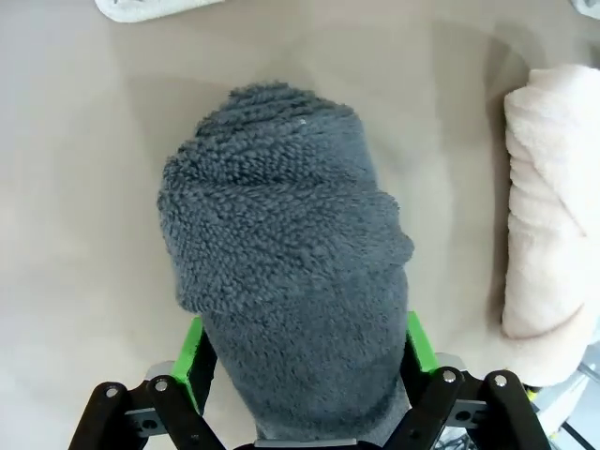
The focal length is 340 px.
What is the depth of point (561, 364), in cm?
17.6
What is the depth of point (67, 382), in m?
0.142
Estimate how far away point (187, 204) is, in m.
0.083
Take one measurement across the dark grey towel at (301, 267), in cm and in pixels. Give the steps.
Real span ≈ 7.0 cm
Edge pixels: (176, 295), (412, 243)
Apparent span = √((412 - 176)² + (295 - 243)²) = 242 px
